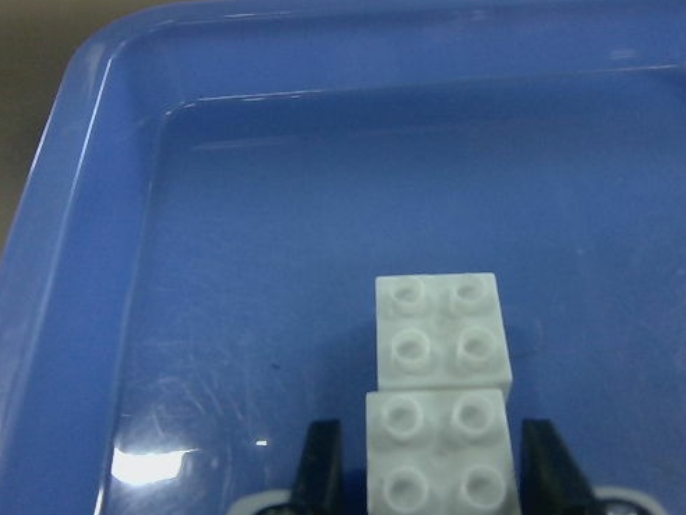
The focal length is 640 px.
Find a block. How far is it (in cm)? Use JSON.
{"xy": [444, 500], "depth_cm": 13.4}
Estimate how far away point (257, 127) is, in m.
0.24
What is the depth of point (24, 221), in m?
0.17
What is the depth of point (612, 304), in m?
0.19
